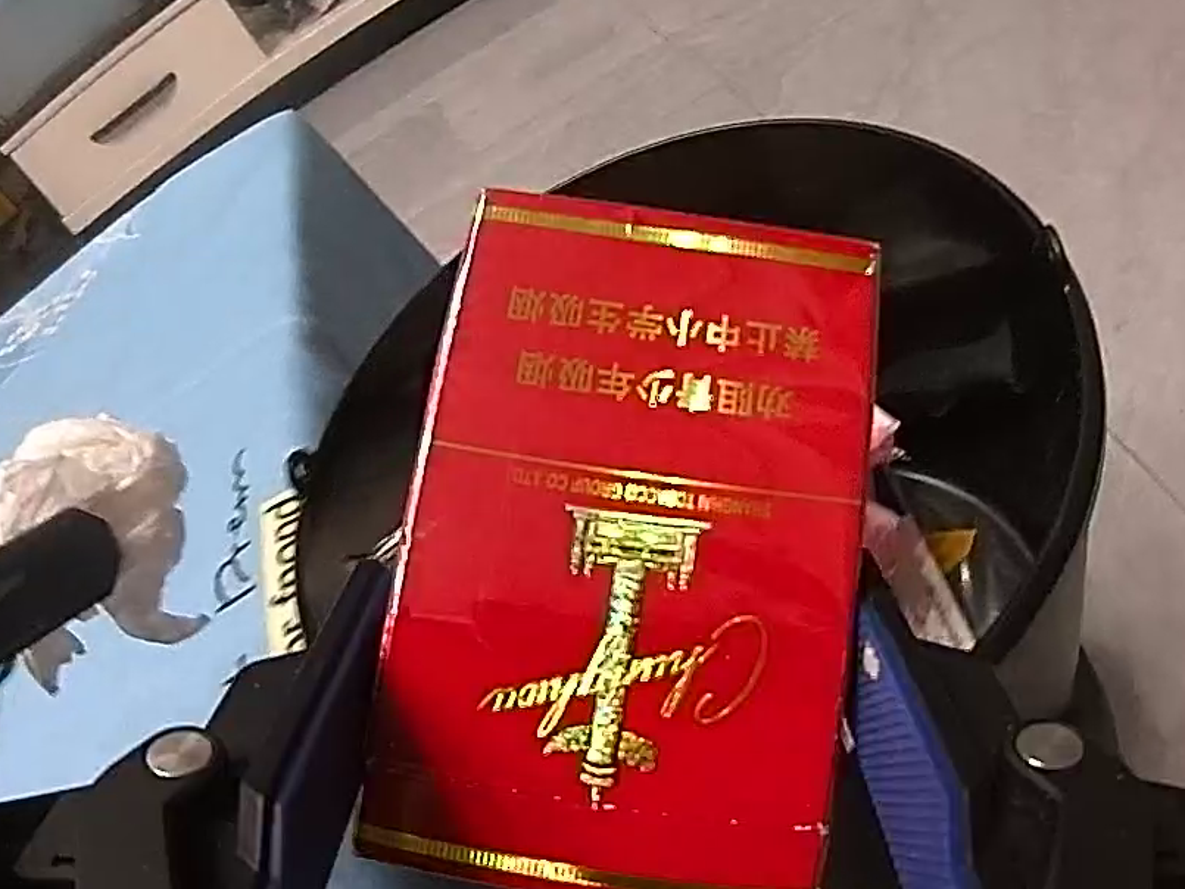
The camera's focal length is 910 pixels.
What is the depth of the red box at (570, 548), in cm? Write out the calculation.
Actual span ≈ 5.4 cm
Opposite edges: (407, 525), (855, 589)
Span in pixels = √((855 − 407)² + (589 − 525)²) = 453 px
Depth = focal length × actual span ÷ span in pixels = 910 × 5.4 ÷ 453 = 10.8 cm
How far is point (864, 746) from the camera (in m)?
0.095
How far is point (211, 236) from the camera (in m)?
0.444
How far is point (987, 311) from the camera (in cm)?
25.3
